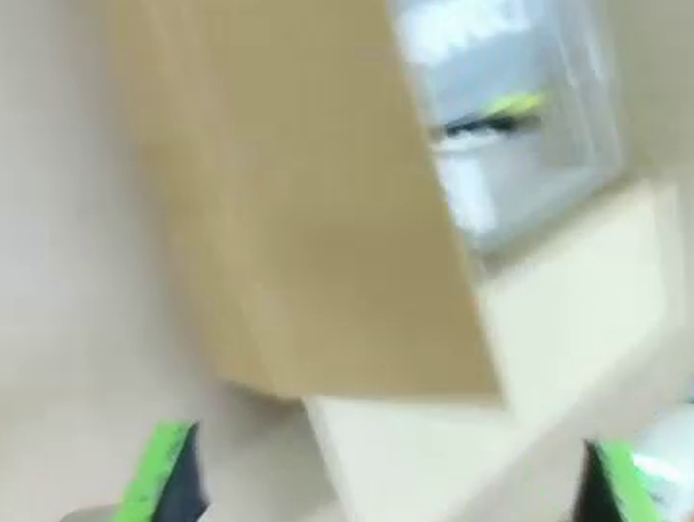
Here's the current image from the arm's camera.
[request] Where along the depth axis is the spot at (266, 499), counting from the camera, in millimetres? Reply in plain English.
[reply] The camera sees the spot at (266, 499) at a depth of 445 millimetres.
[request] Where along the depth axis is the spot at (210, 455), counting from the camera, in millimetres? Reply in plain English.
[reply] The camera sees the spot at (210, 455) at a depth of 422 millimetres.
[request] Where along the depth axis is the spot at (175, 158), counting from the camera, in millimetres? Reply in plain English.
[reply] The camera sees the spot at (175, 158) at a depth of 356 millimetres.
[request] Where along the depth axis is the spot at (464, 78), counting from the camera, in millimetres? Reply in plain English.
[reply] The camera sees the spot at (464, 78) at a depth of 497 millimetres.
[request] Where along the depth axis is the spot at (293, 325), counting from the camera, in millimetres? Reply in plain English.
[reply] The camera sees the spot at (293, 325) at a depth of 326 millimetres.
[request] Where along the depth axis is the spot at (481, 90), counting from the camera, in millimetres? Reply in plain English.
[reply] The camera sees the spot at (481, 90) at a depth of 508 millimetres.
